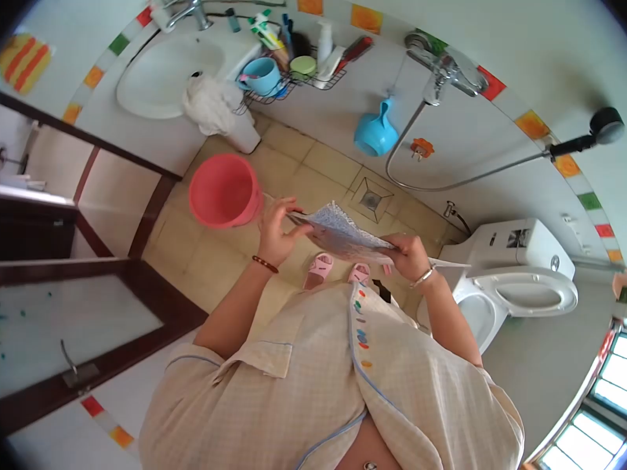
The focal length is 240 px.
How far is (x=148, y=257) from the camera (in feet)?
4.975

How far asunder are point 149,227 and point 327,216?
5.566 ft

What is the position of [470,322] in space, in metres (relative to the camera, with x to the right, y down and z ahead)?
(1.072, 0.594, 1.312)

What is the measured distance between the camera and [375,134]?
793 millimetres

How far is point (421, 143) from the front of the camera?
0.782 m

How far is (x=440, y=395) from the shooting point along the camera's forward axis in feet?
0.543

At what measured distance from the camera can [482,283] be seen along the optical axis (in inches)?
31.17

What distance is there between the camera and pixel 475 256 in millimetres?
846

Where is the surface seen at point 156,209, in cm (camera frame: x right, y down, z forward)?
(-115.1, -19.2, 149.1)

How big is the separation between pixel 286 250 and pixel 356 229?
13.4 centimetres

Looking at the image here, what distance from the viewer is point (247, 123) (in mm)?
1207

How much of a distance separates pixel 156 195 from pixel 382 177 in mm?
1546

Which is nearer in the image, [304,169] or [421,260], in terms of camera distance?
[421,260]

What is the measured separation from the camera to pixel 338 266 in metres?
1.307

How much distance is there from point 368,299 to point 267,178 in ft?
4.187

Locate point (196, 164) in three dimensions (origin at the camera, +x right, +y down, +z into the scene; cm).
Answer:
(-79.6, -48.0, 144.6)

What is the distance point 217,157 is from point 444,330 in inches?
43.91

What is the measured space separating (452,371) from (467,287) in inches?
33.00

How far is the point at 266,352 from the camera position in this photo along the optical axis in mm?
196
